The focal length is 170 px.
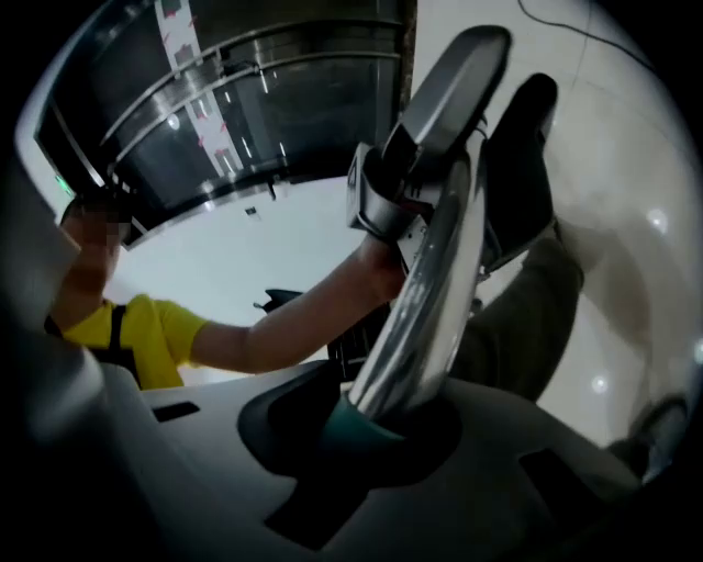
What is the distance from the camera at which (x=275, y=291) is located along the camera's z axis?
866 mm
